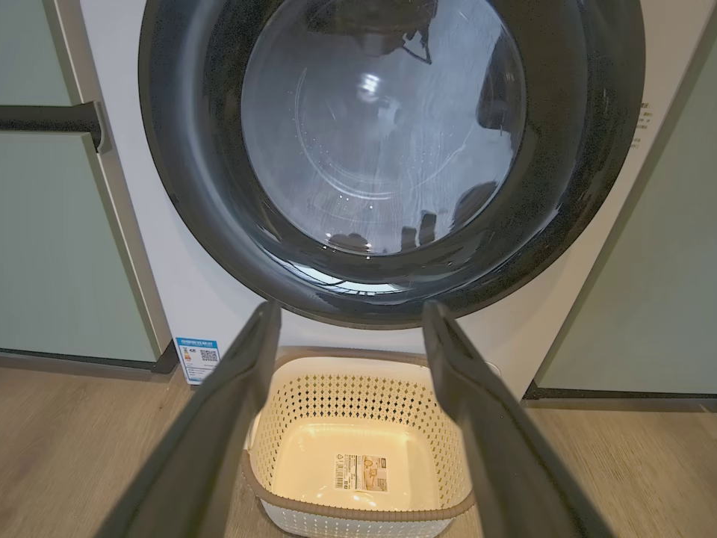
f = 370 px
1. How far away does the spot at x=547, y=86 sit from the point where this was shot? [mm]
324
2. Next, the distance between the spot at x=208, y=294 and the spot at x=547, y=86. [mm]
476
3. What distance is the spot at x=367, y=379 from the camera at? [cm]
59.0
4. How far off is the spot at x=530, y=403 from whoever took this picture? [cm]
67.9
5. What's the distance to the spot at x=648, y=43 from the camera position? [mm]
317
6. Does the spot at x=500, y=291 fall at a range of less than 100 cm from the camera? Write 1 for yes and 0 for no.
1
